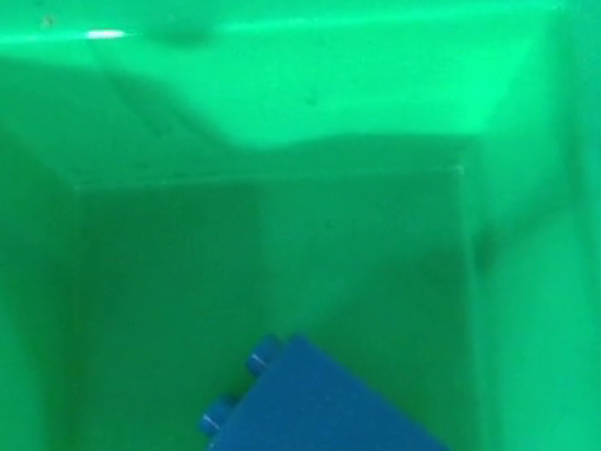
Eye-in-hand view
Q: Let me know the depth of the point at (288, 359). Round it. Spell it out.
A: Fifteen centimetres.
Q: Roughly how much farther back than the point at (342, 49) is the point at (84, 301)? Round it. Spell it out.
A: Six centimetres.
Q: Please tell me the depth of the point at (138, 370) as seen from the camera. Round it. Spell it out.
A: Eighteen centimetres.
